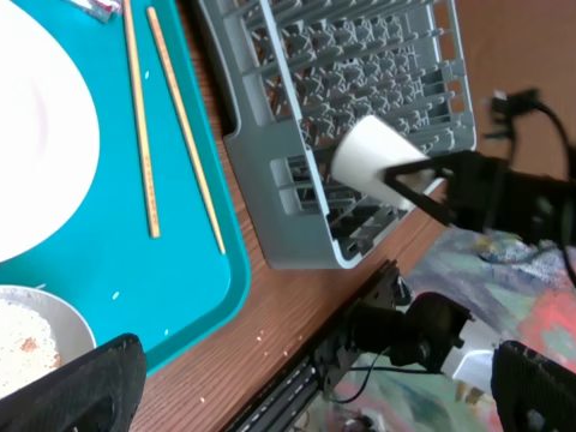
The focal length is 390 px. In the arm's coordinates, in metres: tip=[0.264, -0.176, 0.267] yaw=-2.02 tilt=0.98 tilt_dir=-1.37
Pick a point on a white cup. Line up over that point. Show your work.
White cup: at (373, 149)
Spot straight below the gripper: (17, 278)
Gap right in the picture ≈ 0.236 m
Gap up in the picture ≈ 0.116 m
Picture right, in the arm's axes = (cos(yaw), sin(yaw)) = (cos(-2.02), sin(-2.02)) = (-0.434, -0.901)
Picture up, in the arm's axes = (-sin(yaw), cos(yaw)) = (0.901, -0.434)
Move = gap right · picture right + gap up · picture up = 0.236 · (-0.434, -0.901) + 0.116 · (0.901, -0.434) = (0.002, -0.263) m
New position = tip + move = (0.264, -0.176) + (0.002, -0.263) = (0.266, -0.439) m
Length of the move = √(0.002² + (-0.263)²) = 0.263 m
Already lined up (within 0.02 m)? 0.263 ≥ 0.02, so no
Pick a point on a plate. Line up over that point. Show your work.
Plate: at (16, 119)
Spot straight below the gripper: (17, 278)
Gap right in the picture ≈ -0.010 m
Gap up in the picture ≈ 0.110 m
Picture right, in the arm's axes = (cos(yaw), sin(yaw)) = (cos(-2.02), sin(-2.02)) = (-0.434, -0.901)
Picture up, in the arm's axes = (-sin(yaw), cos(yaw)) = (0.901, -0.434)
Move = gap right · picture right + gap up · picture up = -0.010 · (-0.434, -0.901) + 0.110 · (0.901, -0.434) = (0.103, -0.039) m
New position = tip + move = (0.264, -0.176) + (0.103, -0.039) = (0.367, -0.215) m
Length of the move = √(0.103² + (-0.039)²) = 0.110 m
Already lined up (within 0.02 m)? 0.110 ≥ 0.02, so no
